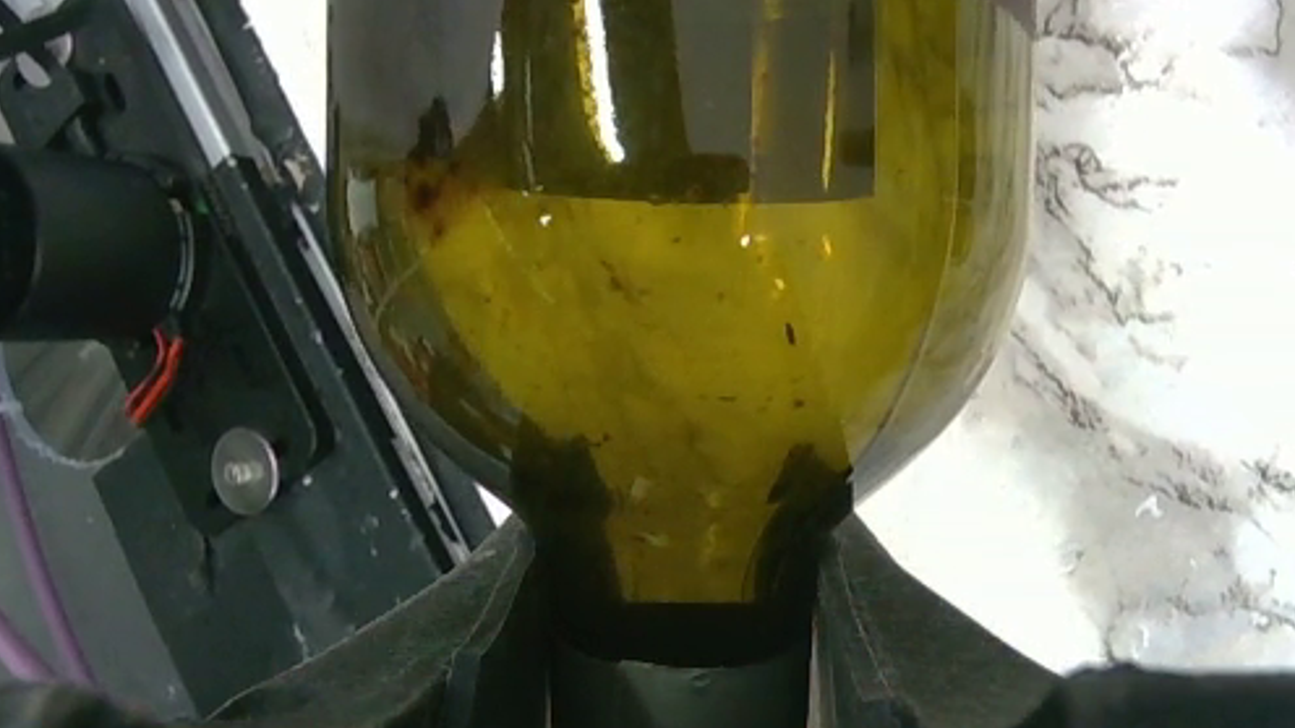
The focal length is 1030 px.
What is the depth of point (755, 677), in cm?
10.4
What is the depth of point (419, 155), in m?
0.09
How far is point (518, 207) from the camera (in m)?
0.08
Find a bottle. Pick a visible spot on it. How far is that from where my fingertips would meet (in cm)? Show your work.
Where the fingertips would meet: at (698, 507), depth: about 14.9 cm
Bottle: at (682, 1), depth: about 7.7 cm
Forward = object depth - fingertip depth = 7.7 - 14.9 = -7.2 cm
Right of the fingertips: about 0.2 cm
Down from the fingertips: about -4.7 cm
Distance = sqrt(forward^2 + right^2 + down^2) = sqrt((-7.2)^2 + 0.2^2 + (-4.7)^2) = 8.6 cm
